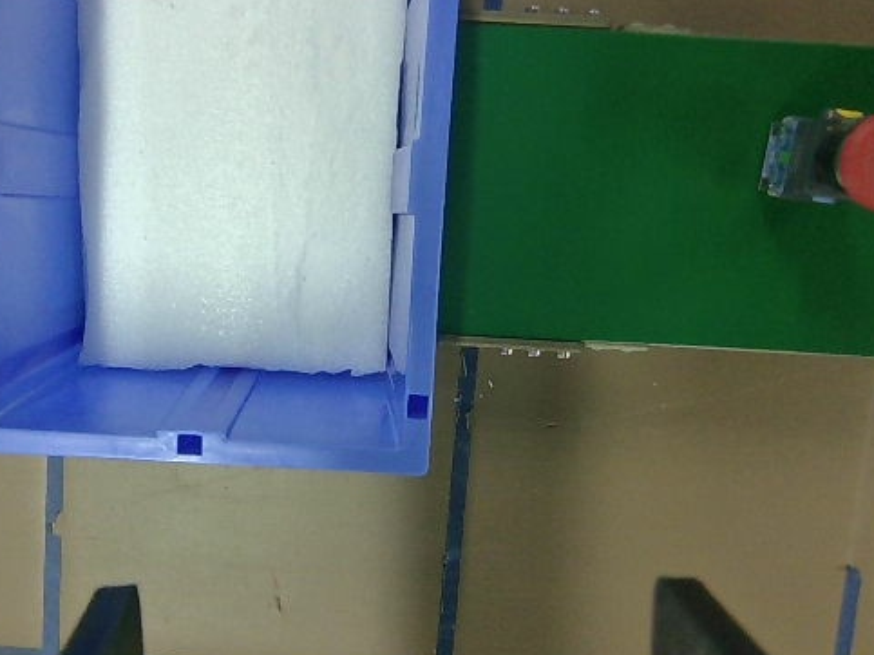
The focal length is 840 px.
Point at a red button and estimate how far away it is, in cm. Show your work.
Pixel: (855, 161)
Opposite edges: (867, 116), (867, 208)
Apparent size = 208 − 116 = 92 px
Actual size ≈ 3.5 cm
Distance from the camera = focal length × actual size / apparent size = 840 × 3.5 / 92 = 32.0 cm
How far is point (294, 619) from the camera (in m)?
0.50
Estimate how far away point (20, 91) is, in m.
0.38
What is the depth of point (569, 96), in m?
0.40
